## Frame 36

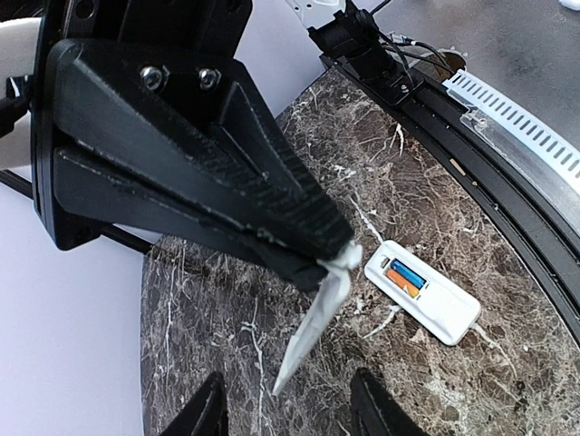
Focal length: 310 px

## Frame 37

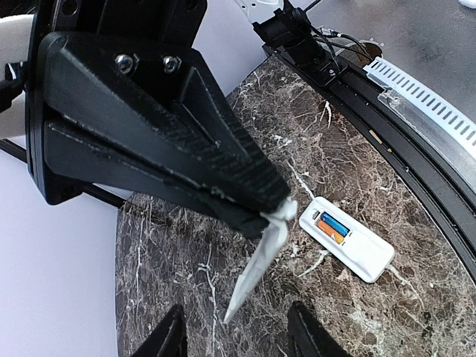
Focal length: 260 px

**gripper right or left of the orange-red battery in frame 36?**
Left.

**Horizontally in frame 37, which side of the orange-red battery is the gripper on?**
Left.

